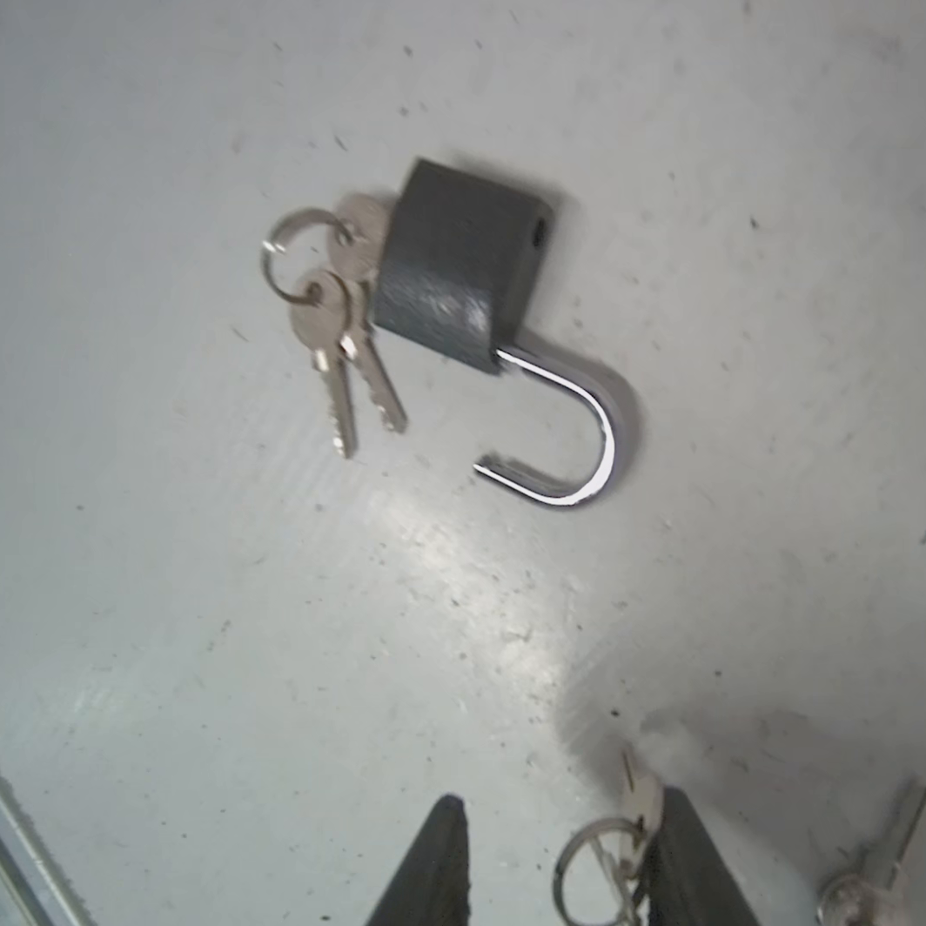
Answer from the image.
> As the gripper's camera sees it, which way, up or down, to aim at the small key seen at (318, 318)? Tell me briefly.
It has to go up to point at the small key seen at (318, 318).
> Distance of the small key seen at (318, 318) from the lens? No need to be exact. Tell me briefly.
The depth is 131 millimetres.
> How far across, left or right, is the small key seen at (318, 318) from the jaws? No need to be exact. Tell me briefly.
48 millimetres left to line up with the small key seen at (318, 318).
